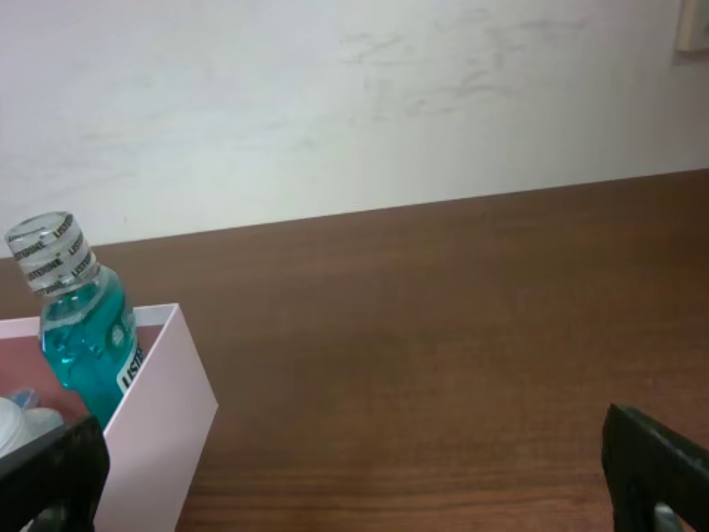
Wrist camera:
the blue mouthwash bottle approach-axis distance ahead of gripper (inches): 4.7
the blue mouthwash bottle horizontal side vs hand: left
